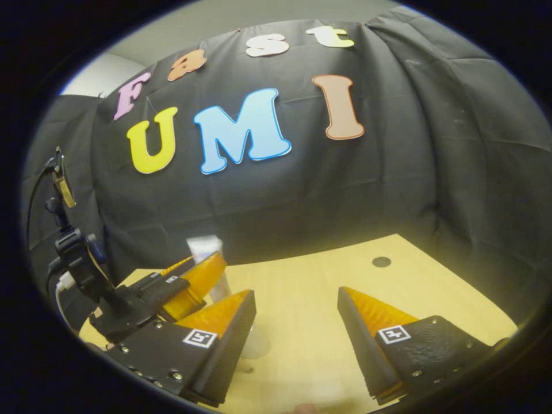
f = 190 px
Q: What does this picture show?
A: A fisheye view of your open gripper over a light wooden table, with another gripper device at the left and a black cloth backdrop decorated with colourful letters.
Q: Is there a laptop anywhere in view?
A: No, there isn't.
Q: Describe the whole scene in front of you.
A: Your two black-and-orange gripper fingers, each with a square black-and-white marker, reach over a light wooden table. At the left, another black-and-orange gripper device is beside a pale, translucent container. Behind the table hangs a black cloth with colourful letters spelling "Fast UMI".
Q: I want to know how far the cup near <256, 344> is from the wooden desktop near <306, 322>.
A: around 0.143 m
